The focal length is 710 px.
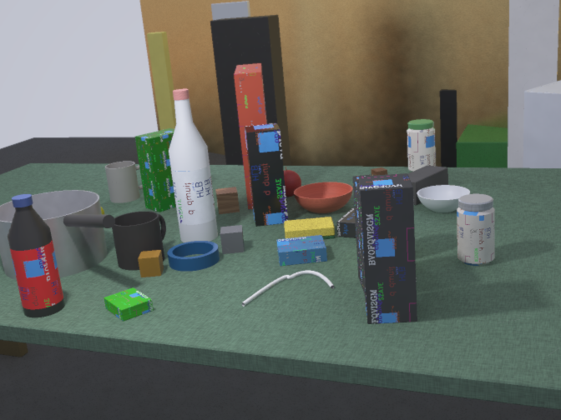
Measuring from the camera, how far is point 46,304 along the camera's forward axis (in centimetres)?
114.1

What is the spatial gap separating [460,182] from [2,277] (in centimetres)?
101.9

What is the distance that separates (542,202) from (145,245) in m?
0.816

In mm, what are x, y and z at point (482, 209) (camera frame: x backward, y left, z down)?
(-1155, -329, -1)

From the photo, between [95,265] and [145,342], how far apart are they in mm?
360

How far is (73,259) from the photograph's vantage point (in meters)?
1.306

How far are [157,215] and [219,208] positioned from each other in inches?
10.76

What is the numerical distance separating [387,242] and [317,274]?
9.61 inches

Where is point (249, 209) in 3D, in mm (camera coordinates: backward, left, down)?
(-1604, 71, -1)

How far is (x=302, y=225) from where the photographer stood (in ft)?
4.555

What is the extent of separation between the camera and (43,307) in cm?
114.1

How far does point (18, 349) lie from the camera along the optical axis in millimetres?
2734

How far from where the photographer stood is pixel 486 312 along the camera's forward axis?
1027mm

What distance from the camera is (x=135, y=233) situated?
4.215ft

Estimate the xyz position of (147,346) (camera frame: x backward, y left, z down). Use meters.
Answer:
(-1.036, 0.194, 0.199)

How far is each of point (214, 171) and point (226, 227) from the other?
631 millimetres

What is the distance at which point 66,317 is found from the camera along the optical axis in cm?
113.4

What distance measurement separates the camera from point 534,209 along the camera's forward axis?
1.435 m
